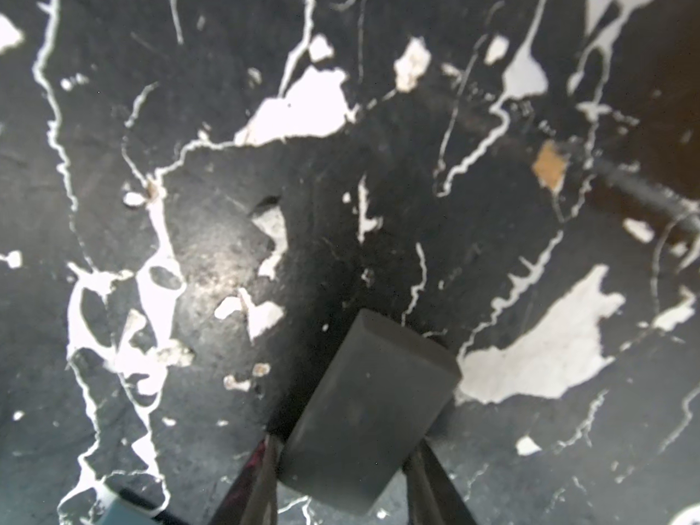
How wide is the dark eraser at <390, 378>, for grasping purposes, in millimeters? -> About 27 mm, judging by the image.
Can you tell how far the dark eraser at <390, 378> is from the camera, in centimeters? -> It's roughly 8.0 cm from the lens.
